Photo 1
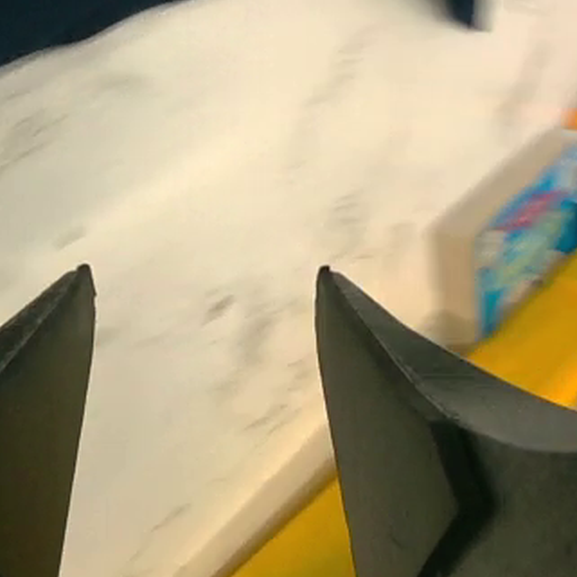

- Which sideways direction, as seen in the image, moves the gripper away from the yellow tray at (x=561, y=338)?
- left
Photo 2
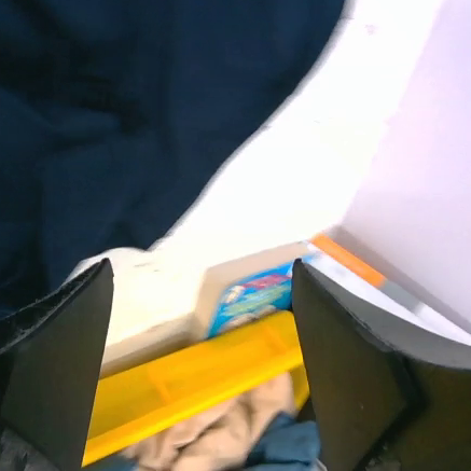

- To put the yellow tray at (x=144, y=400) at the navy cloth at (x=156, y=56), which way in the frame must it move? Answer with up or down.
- up
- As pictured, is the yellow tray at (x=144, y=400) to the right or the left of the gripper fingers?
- left
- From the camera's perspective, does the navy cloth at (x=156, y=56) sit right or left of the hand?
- left
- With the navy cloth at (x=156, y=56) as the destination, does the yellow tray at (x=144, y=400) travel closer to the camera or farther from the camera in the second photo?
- closer
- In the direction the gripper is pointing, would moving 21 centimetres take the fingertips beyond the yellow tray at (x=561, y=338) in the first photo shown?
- yes
